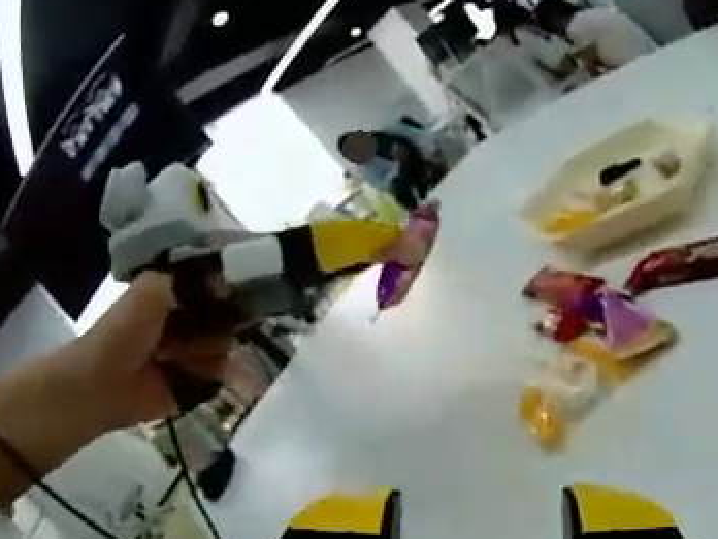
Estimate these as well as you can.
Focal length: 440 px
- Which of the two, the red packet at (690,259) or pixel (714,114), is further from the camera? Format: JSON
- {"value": "pixel (714,114)"}
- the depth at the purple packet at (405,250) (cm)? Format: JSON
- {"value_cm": 25}
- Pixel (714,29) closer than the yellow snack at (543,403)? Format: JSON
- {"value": false}
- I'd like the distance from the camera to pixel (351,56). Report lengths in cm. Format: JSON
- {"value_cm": 543}
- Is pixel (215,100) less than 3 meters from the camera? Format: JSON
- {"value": false}
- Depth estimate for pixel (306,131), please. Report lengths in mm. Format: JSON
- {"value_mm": 5199}
